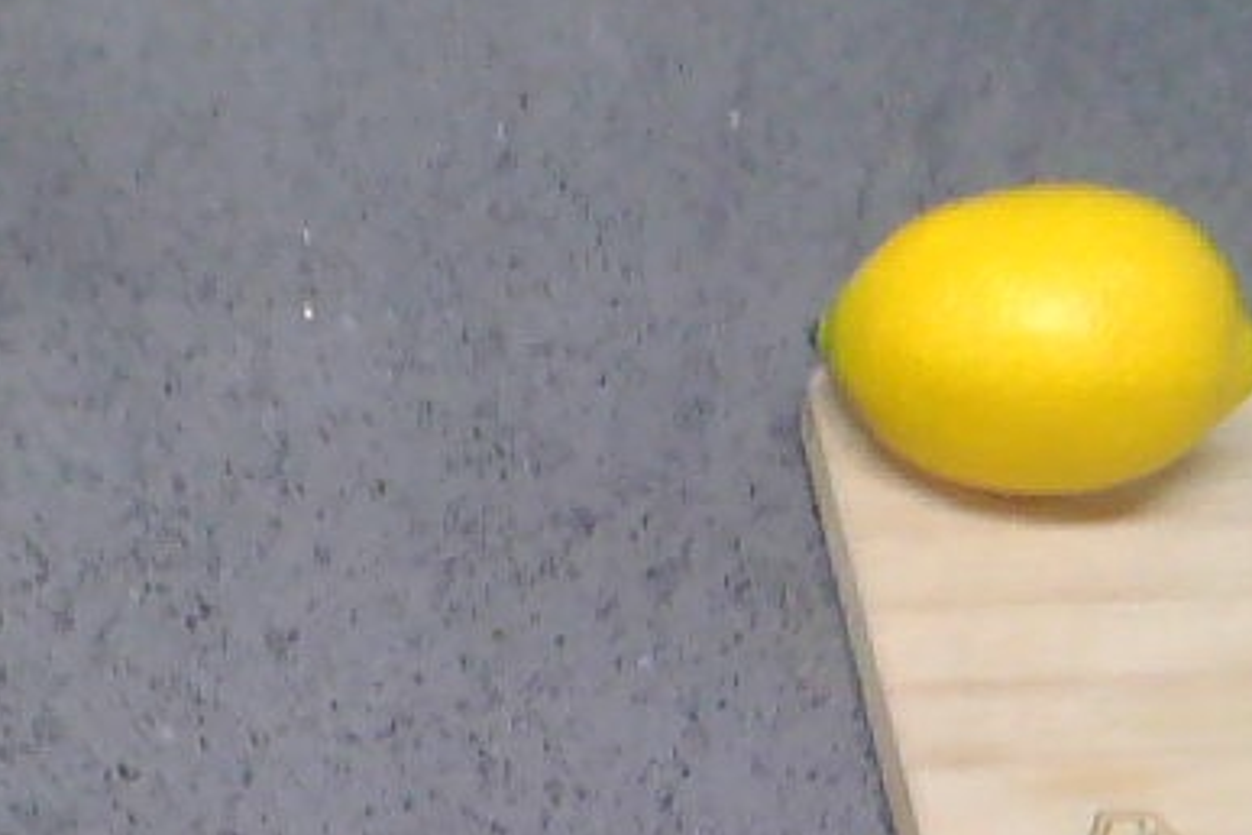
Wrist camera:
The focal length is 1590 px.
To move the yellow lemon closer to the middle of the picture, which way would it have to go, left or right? left
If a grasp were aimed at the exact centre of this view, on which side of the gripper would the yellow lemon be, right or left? right
